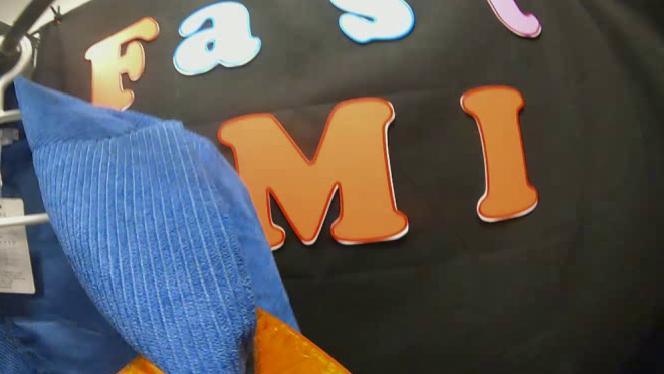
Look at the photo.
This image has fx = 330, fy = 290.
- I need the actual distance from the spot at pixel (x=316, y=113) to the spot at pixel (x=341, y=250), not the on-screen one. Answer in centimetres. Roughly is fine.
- 33 centimetres.
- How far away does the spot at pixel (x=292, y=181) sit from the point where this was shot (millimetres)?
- 675 millimetres.
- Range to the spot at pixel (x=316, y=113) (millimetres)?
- 681 millimetres.
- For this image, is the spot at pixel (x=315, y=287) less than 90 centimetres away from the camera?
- Yes.
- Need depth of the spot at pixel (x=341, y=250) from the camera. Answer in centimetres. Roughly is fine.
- 67 centimetres.
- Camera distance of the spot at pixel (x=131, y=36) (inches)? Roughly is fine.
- 29 inches.
